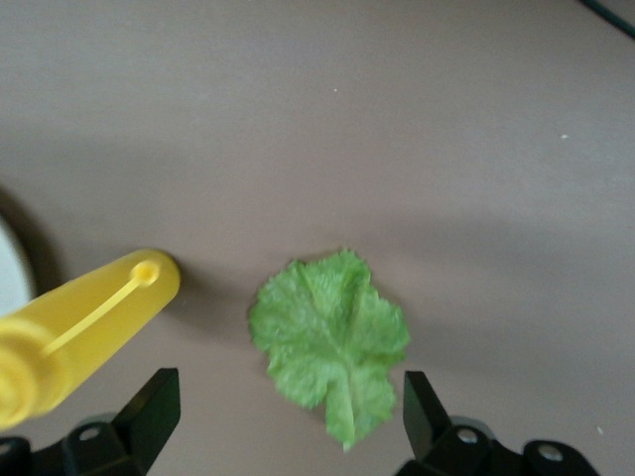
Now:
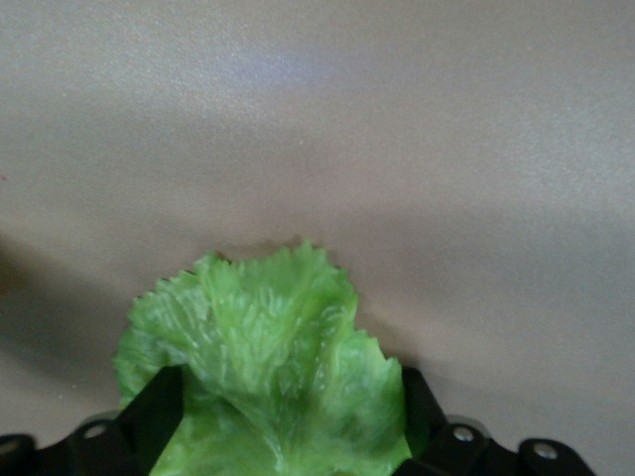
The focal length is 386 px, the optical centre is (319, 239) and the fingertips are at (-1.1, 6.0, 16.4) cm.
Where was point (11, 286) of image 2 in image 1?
[191, 288]
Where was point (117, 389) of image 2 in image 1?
[250, 334]
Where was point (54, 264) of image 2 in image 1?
[214, 276]
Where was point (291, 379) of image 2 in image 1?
[342, 310]
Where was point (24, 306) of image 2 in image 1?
[198, 298]
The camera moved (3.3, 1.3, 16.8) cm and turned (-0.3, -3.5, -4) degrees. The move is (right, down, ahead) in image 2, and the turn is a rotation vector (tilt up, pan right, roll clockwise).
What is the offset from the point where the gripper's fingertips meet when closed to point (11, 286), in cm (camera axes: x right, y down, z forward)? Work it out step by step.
Same point in image 1: (191, 288)
Lens distortion: small
Without the rotation = (191, 288) rotated by (0.3, 3.5, 4) degrees = (214, 277)
Disparity in x = 214 - 11 = 203 px
Pixels from centre = 214 - 319 = -105 px
Depth = (focal length * move right - pixels from centre * move ahead) / disparity = (386 * 3.3 - (-105) * 16.8) / 203 = (1273.8 - (-1764)) / 203 = 3037.8 / 203 = 15.0 cm
Right of the camera ≈ -12.2 cm
Down from the camera ≈ 1.8 cm
From the fingertips = (right, down, depth) - fingertips = (-12.2, 1.8, 15.0) - (-1.1, 6.0, 16.4) = (-11.1, -4.2, -1.4) cm
Is that point where the fingertips would close? no
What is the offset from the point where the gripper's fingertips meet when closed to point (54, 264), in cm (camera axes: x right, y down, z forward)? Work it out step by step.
Same point in image 1: (214, 276)
Lens distortion: small
Without the rotation = (214, 276) rotated by (0.3, 3.5, 4) degrees = (237, 267)
Disparity in x = 237 - 54 = 183 px
Pixels from centre = 237 - 319 = -82 px
Depth = (focal length * move right - pixels from centre * move ahead) / disparity = (386 * 3.3 - (-82) * 16.8) / 183 = (1273.8 - (-1377.6)) / 183 = 2651.4 / 183 = 14.5 cm
Right of the camera ≈ -10.1 cm
Down from the camera ≈ 0.9 cm
From the fingertips = (right, down, depth) - fingertips = (-10.1, 0.9, 14.5) - (-1.1, 6.0, 16.4) = (-9.0, -5.1, -1.9) cm
Is that point where the fingertips would close? no
